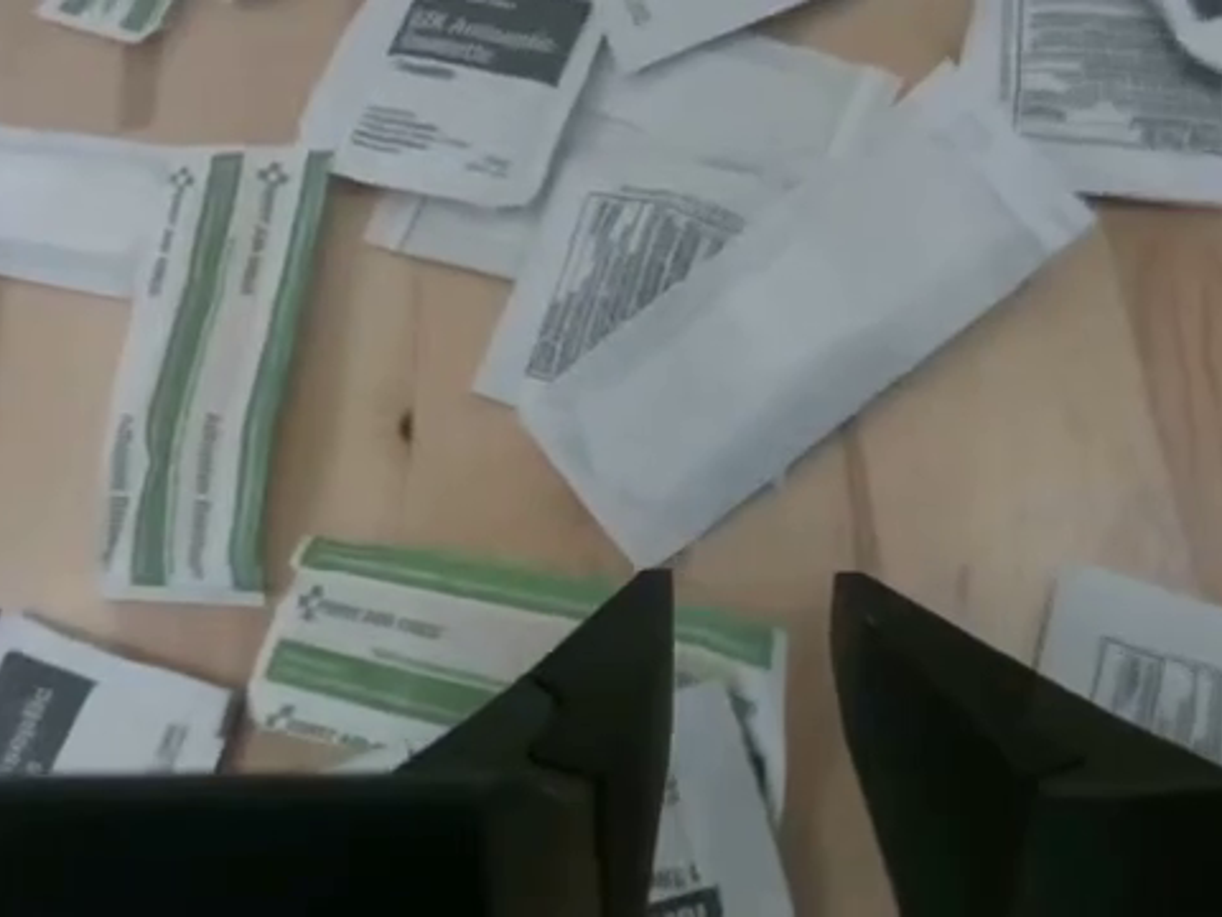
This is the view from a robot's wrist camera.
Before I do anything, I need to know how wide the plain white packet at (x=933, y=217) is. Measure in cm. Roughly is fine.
3 cm

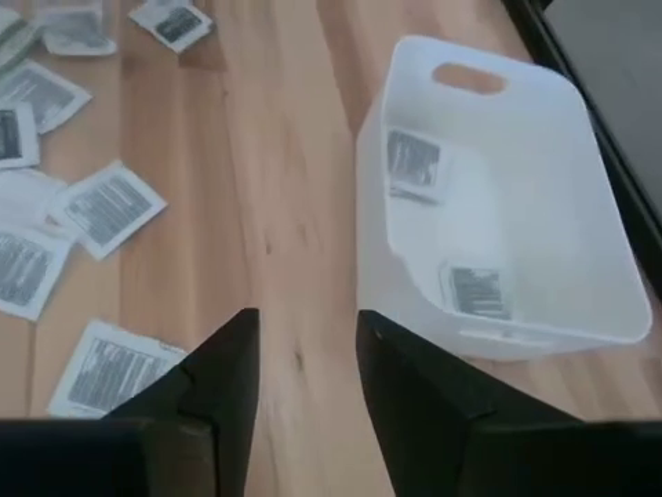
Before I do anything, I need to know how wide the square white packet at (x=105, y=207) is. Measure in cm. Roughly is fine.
5 cm

